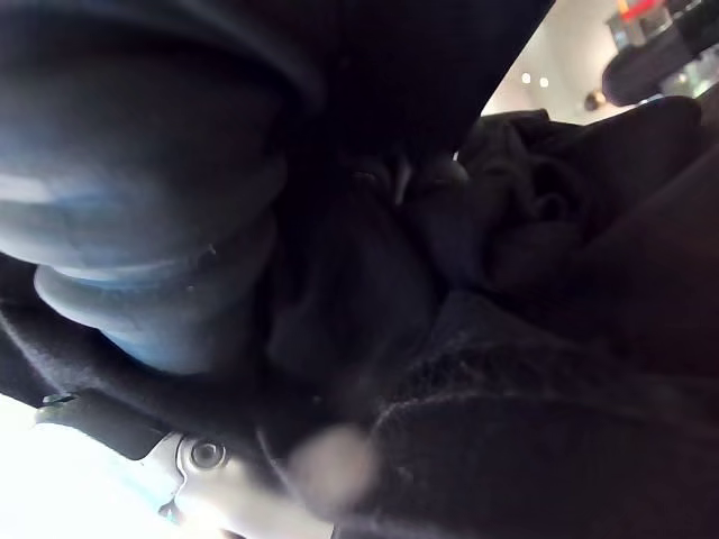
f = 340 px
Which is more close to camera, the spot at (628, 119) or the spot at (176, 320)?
The spot at (176, 320) sits closer.

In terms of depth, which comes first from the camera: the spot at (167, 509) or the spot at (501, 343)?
Closer: the spot at (501, 343)

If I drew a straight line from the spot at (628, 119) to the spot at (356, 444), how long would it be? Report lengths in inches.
approx 5.1 inches

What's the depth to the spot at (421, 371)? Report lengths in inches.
Around 2.7 inches.

